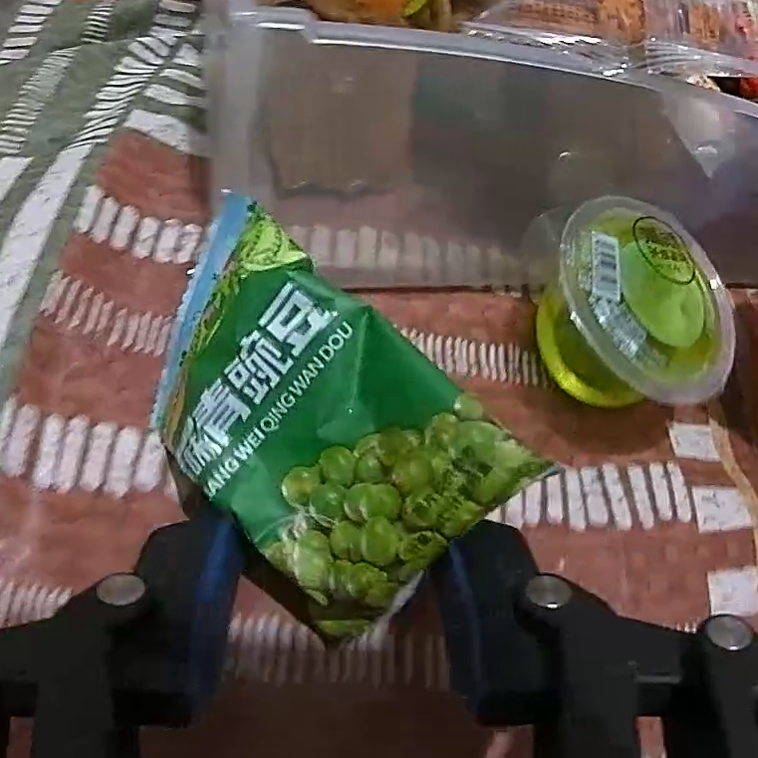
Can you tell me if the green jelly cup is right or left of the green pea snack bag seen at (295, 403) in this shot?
right
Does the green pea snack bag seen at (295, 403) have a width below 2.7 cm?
no
